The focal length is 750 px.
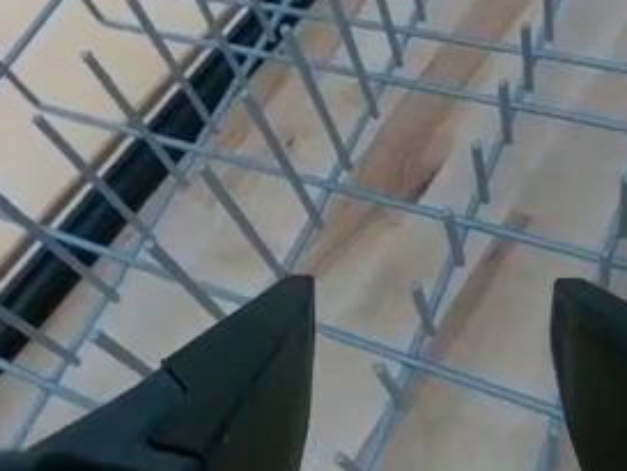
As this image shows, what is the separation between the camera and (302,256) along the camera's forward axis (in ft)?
1.265

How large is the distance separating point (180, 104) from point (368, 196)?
138mm

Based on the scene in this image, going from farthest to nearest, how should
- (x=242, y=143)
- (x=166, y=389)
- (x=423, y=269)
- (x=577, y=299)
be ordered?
1. (x=242, y=143)
2. (x=423, y=269)
3. (x=577, y=299)
4. (x=166, y=389)

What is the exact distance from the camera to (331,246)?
38.2 centimetres

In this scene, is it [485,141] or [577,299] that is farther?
[485,141]

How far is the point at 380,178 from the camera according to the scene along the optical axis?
39.4 centimetres

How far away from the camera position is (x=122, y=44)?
499mm

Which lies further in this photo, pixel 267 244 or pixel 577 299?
pixel 267 244

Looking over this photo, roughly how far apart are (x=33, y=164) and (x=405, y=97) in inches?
9.22

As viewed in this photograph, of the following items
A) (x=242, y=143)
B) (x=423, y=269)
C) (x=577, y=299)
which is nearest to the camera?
(x=577, y=299)

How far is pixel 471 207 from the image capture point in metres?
0.365

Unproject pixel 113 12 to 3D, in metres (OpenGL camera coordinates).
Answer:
(-0.138, 0.155, -0.518)

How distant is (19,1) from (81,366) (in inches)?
12.28

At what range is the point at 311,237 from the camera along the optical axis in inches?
15.30

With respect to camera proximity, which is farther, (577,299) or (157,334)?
(157,334)

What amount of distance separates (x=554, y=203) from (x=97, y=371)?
0.800 ft

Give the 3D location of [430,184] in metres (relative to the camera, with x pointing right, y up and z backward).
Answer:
(0.061, 0.026, -0.383)

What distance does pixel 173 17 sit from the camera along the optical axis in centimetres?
49.8

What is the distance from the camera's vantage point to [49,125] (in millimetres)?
481

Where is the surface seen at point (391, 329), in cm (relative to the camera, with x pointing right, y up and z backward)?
(3.7, -4.4, -35.1)

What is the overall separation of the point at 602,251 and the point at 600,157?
0.181 ft

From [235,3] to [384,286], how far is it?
0.222m

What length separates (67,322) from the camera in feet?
1.345
